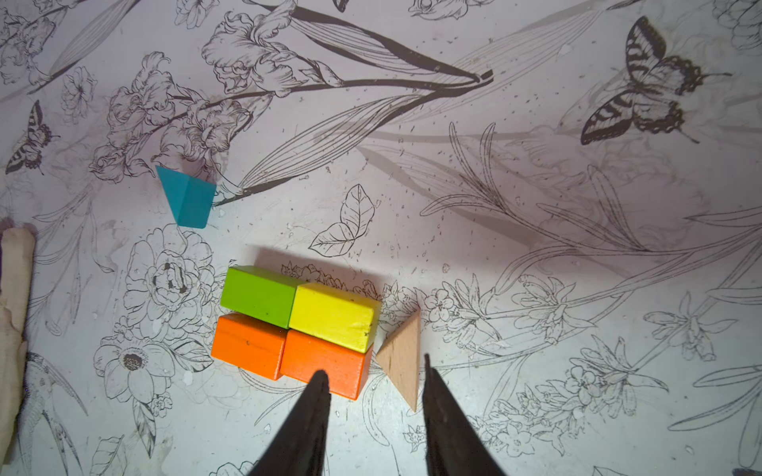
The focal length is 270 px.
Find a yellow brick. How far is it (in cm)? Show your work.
Location: (334, 314)
Edge pixels: (293, 302), (375, 328)
Size in the image = √((375 - 293)² + (328 - 302)²) = 86 px
Real size ≈ 6.2 cm
Distance = focal length · real size / size in the image = 270 · 6.2 / 86 = 19.5 cm
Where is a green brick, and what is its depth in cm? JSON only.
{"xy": [258, 291], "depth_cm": 20.3}
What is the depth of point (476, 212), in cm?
20.2
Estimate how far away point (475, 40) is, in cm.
21.3
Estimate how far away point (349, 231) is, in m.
0.223
